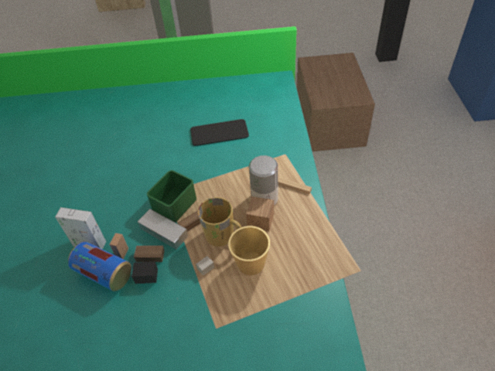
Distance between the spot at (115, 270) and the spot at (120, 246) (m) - 0.079 m
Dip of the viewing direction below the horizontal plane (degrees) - 49 deg
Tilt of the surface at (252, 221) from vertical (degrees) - 0 deg
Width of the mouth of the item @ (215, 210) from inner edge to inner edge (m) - 0.070 m
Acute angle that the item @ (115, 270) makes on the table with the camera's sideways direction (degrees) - 28 deg
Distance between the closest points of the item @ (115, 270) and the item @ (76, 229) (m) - 0.007 m
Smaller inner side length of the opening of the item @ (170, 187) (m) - 0.069 m
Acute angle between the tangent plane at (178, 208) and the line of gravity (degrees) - 0 deg
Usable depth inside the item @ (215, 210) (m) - 0.086 m
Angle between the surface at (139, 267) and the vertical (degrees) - 90 deg
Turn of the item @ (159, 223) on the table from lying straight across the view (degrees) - 34 deg
